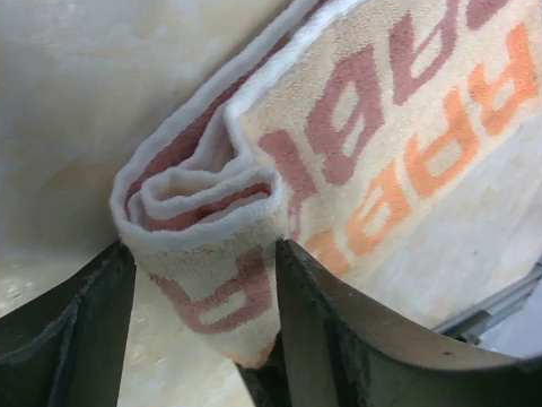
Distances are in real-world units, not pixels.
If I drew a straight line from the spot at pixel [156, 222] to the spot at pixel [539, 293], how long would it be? 77.2 cm
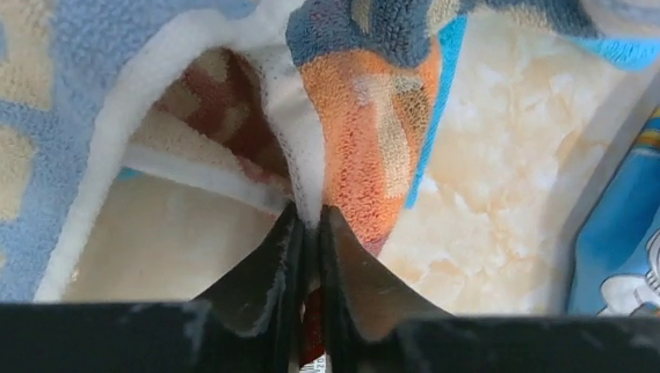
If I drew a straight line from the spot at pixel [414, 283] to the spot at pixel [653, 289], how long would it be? 8.6 cm
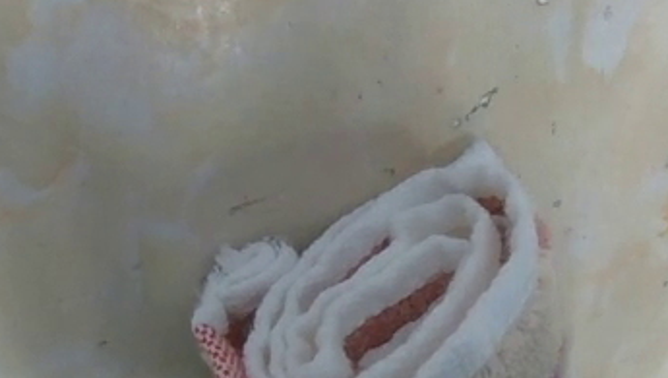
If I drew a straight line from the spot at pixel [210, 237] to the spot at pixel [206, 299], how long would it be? 1.0 cm
